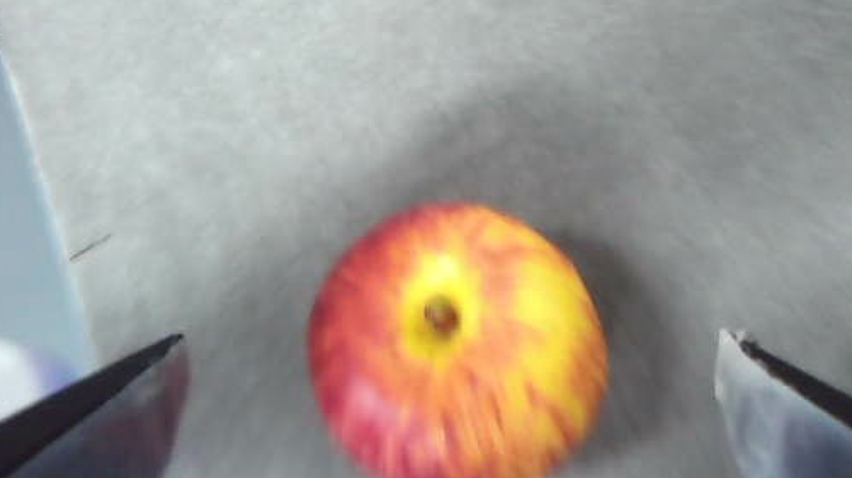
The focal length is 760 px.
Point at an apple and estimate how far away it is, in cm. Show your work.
Pixel: (458, 349)
Endpoints: (316, 394), (596, 309)
Apparent size = sqrt((596 - 316)**2 + (394 - 309)**2) = 293 px
Physical size ~ 7.0 cm
Distance from the camera = focal length * physical size / apparent size = 760 * 7.0 / 293 = 18.2 cm
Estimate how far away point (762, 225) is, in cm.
22.3
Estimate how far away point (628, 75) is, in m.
0.249
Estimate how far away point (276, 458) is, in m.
0.244
